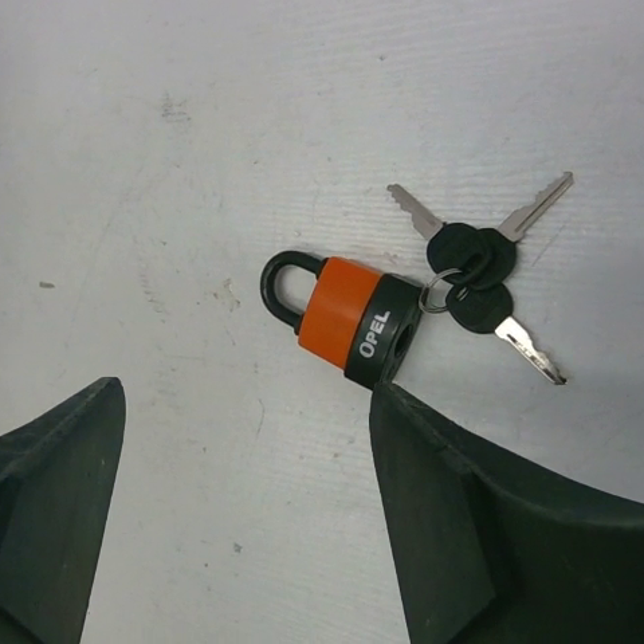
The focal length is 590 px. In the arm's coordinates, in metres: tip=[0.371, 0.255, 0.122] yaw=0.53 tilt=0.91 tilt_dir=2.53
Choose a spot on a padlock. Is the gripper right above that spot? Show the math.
Padlock: at (354, 328)
Going straight down, the gripper lands at: (361, 352)
Error right in the image ≈ -0.003 m
Error up in the image ≈ 0.010 m
Image right, in the arm's axes = (cos(yaw), sin(yaw)) = (cos(0.53), sin(0.53)) = (0.863, 0.506)
Image up, in the arm's axes = (-sin(yaw), cos(yaw)) = (-0.506, 0.863)
Move = error right × image right + error up × image up = -0.003 × (0.863, 0.506) + 0.010 × (-0.506, 0.863) = (-0.008, 0.007) m
Target = tip + move = (0.371, 0.255) + (-0.008, 0.007) = (0.363, 0.262) m
Length of the move = √((-0.008)² + 0.007²) = 0.011 m
Lined up (within 0.02 m)? 0.011 < 0.02, so yes
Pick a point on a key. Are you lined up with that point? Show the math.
Key: at (480, 309)
Going straight down, the gripper lands at: (361, 352)
Error right in the image ≈ 0.041 m
Error up in the image ≈ 0.017 m
Image right, in the arm's axes = (cos(yaw), sin(yaw)) = (cos(0.53), sin(0.53)) = (0.863, 0.506)
Image up, in the arm's axes = (-sin(yaw), cos(yaw)) = (-0.506, 0.863)
Move = error right × image right + error up × image up = 0.041 × (0.863, 0.506) + 0.017 × (-0.506, 0.863) = (0.027, 0.035) m
Target = tip + move = (0.371, 0.255) + (0.027, 0.035) = (0.398, 0.290) m
Length of the move = √(0.027² + 0.035²) = 0.044 m
Lined up (within 0.02 m)? 0.044 ≥ 0.02, so no
